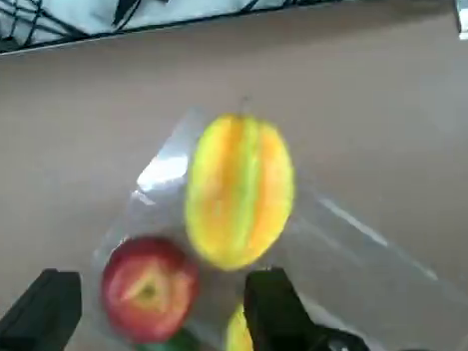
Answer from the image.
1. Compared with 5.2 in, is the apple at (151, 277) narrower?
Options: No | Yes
Yes
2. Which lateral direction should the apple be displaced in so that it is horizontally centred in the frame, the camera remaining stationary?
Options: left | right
right
